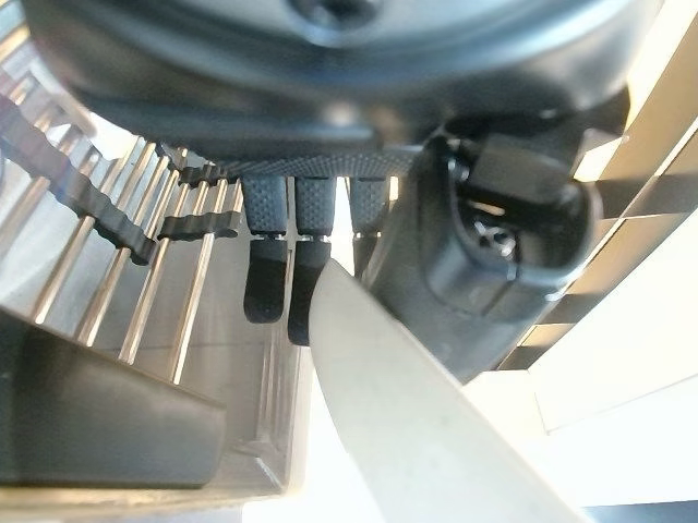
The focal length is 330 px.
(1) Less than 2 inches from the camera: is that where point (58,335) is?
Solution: No.
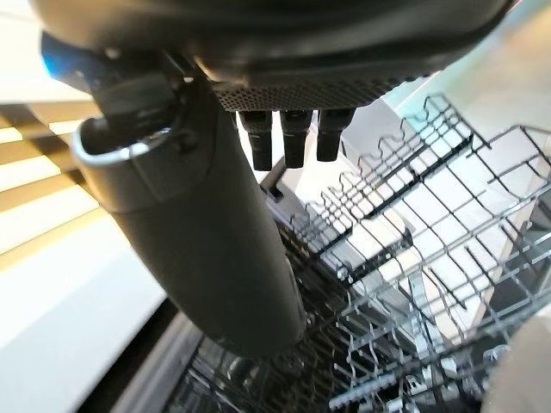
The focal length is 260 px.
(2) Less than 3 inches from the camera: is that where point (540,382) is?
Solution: No.
